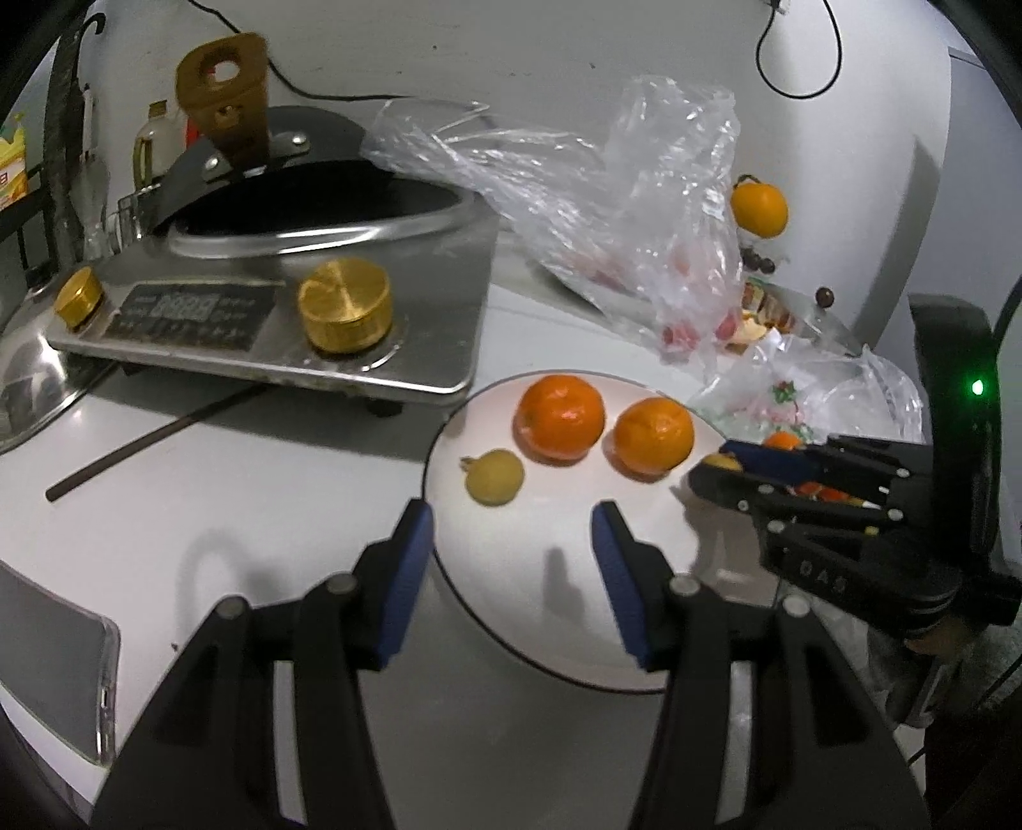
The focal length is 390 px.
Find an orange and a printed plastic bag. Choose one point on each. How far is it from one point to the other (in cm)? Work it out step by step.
Orange: at (559, 416), depth ≈ 18.4 cm
Printed plastic bag: at (630, 220), depth ≈ 28.5 cm
Gap across the image ≈ 17.7 cm
Depth gap = 28.5 - 18.4 = 10.1 cm
Distance = √(gap across the image² + depth gap²) = √(17.7² + 10.1²) = 20.4 cm
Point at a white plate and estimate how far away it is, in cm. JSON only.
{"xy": [519, 563], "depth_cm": 15.8}
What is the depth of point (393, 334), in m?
0.158
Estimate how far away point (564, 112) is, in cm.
44.3
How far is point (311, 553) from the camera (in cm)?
14.9
